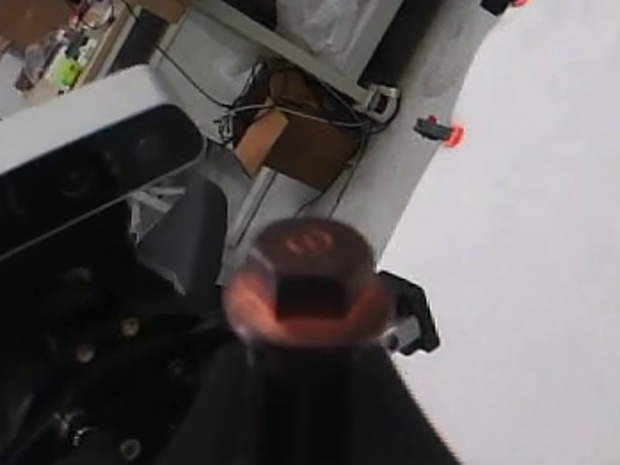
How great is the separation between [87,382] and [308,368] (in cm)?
9.7

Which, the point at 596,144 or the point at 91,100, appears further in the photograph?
the point at 596,144

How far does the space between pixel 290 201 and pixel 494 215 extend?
2.037 meters

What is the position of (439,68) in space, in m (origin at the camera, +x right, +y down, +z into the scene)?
(0.322, -0.406, 2.135)

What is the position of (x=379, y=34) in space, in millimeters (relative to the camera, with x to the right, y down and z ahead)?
(181, -514, 2235)

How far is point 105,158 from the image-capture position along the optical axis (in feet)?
0.654

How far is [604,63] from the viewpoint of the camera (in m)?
0.555

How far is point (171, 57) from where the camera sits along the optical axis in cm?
241.6

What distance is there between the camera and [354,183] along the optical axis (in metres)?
2.315

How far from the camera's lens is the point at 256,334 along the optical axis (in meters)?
0.098

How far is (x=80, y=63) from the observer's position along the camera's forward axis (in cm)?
249.7

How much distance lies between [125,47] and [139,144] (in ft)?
7.585

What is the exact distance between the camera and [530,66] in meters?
0.625

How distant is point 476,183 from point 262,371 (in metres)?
0.535

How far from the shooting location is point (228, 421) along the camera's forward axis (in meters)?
0.096

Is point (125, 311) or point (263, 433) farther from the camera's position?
point (125, 311)

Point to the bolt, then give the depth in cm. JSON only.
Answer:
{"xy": [302, 283], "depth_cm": 9.6}

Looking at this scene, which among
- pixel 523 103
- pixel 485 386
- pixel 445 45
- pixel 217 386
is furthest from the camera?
pixel 445 45
